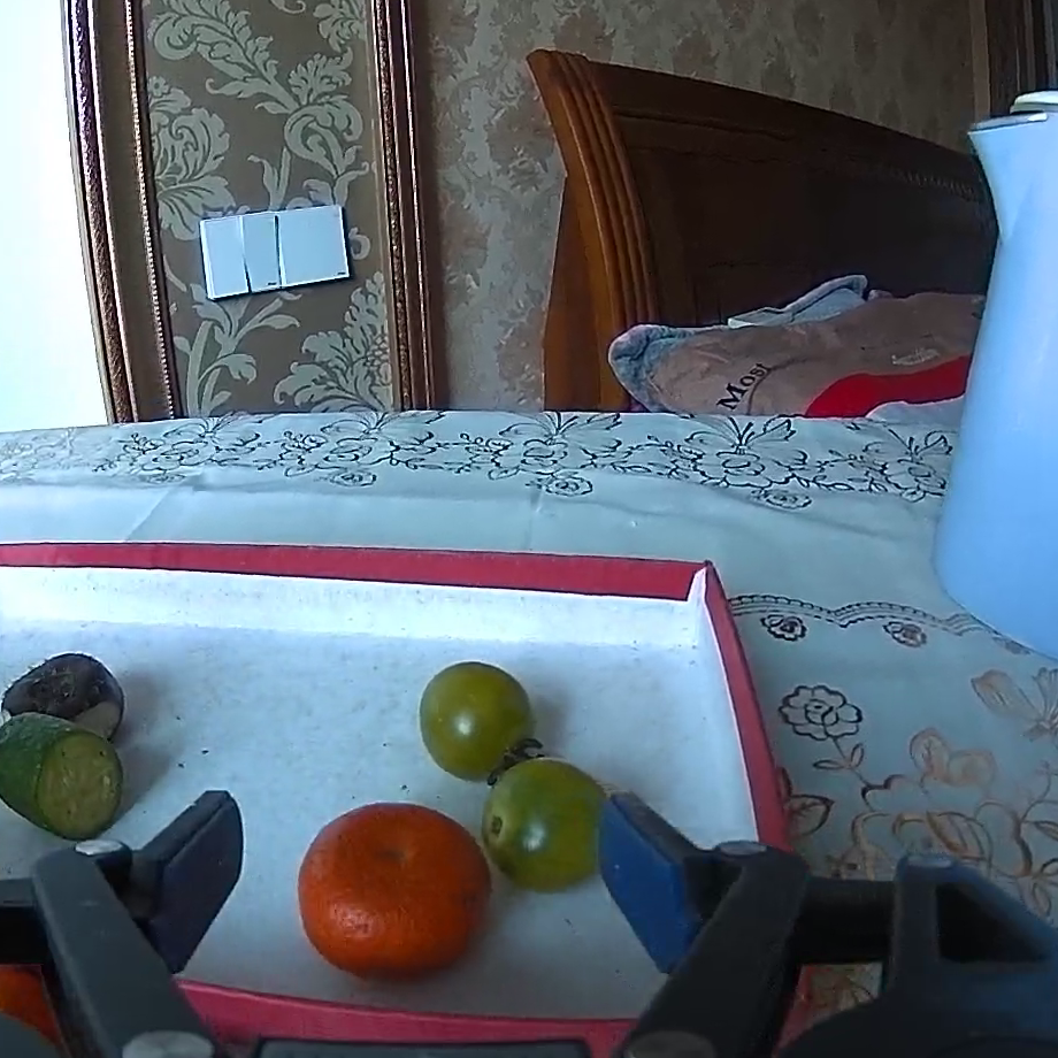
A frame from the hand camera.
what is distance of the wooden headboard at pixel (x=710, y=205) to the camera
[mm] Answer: Looks like 1172mm.
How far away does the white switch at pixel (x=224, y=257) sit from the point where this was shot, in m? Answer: Approximately 0.869m.
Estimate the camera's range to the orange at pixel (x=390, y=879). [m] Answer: About 0.183m from the camera.
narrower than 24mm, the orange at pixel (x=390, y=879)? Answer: No.
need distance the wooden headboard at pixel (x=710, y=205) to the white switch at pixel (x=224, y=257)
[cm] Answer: The distance is about 76.4cm.
